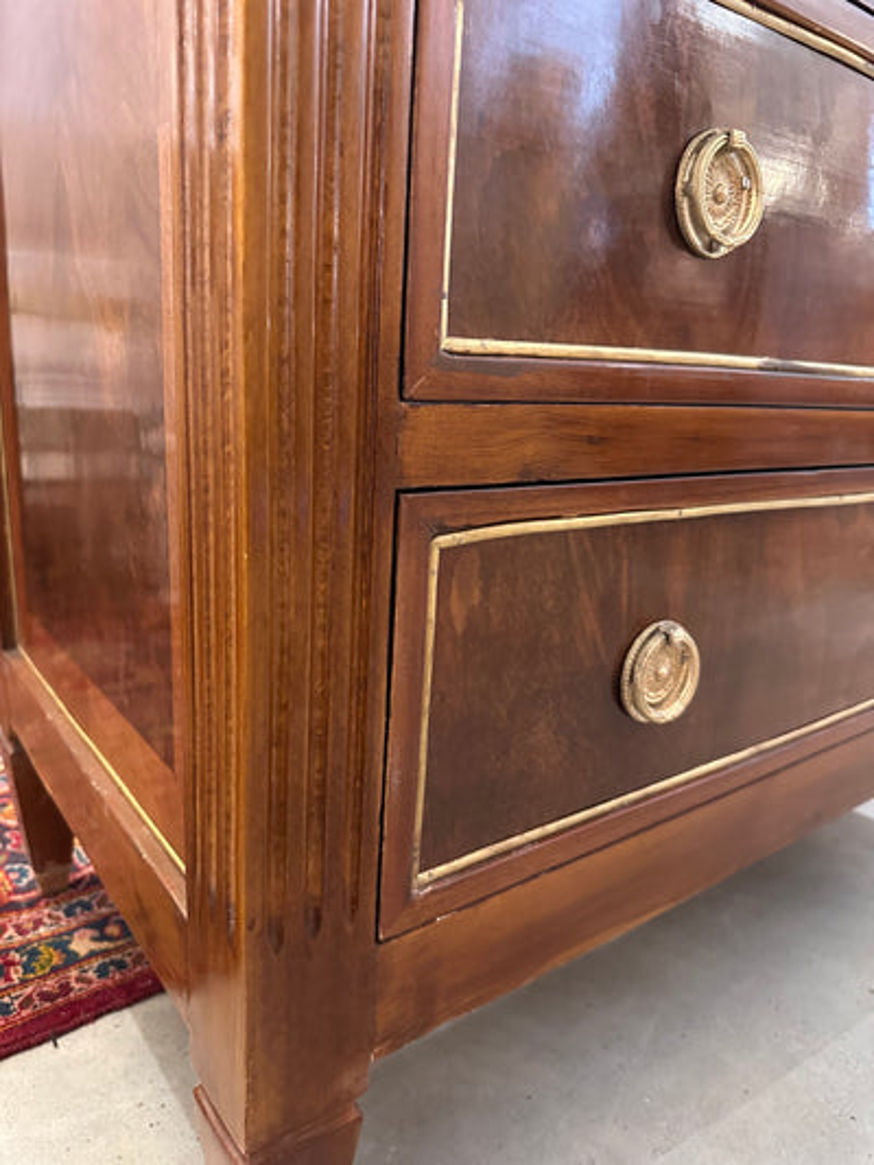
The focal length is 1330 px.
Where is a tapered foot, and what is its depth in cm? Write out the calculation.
Pixel: (285, 1148)
Edge pixels: (199, 1135), (357, 1144)
Size in pixels = sqrt((357 - 199)^2 + (1144 - 1135)^2) = 158 px
Physical size: about 7.1 cm
Depth = focal length * physical size / size in pixels = 1330 * 7.1 / 158 = 59.8 cm
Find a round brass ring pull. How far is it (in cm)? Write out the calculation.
Pixel: (719, 193)
Edge pixels: (715, 256), (724, 130)
Size in pixels = sqrt((724 - 715)^2 + (256 - 130)^2) = 126 px
Physical size: about 5.9 cm
Depth = focal length * physical size / size in pixels = 1330 * 5.9 / 126 = 62.3 cm
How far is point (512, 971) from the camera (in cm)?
65.6
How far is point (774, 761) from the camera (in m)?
0.768
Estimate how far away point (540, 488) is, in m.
0.599
